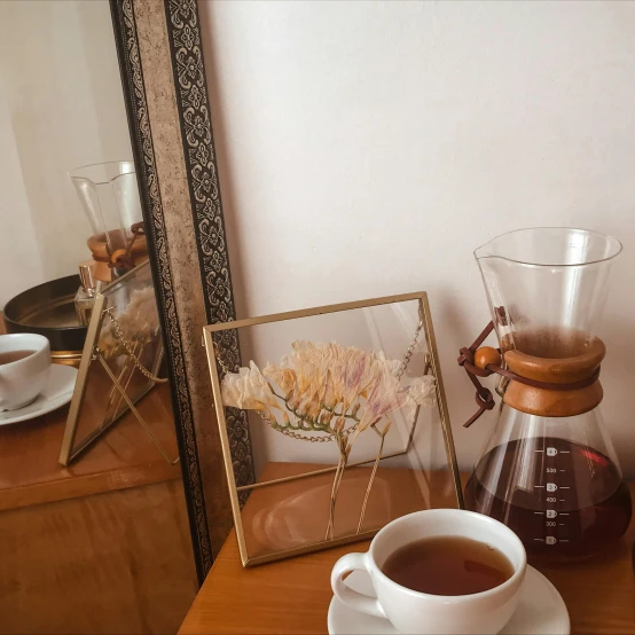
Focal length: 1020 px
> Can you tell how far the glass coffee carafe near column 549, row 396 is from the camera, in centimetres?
Roughly 61.7 centimetres.
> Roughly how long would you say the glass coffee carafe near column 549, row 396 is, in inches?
Roughly 8.2 inches.
